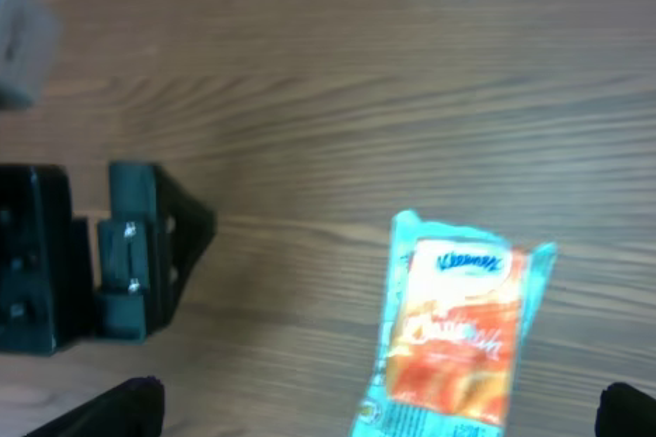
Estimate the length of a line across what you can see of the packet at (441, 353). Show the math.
Real size ≈ 6.4 cm
Endpoints: (379, 339), (513, 369)
Apparent size = √((513 − 379)² + (369 − 339)²) = 137 px
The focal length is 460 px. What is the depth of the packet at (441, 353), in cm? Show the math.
Distance from the camera = focal length × real size / apparent size = 460 × 6.4 / 137 = 21.5 cm
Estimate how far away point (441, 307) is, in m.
0.200
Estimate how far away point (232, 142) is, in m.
0.380
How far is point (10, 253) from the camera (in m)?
0.151
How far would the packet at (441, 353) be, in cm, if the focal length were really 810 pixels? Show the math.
Distance from the camera = focal length × real size / apparent size = 810 × 6.4 / 137 = 37.8 cm
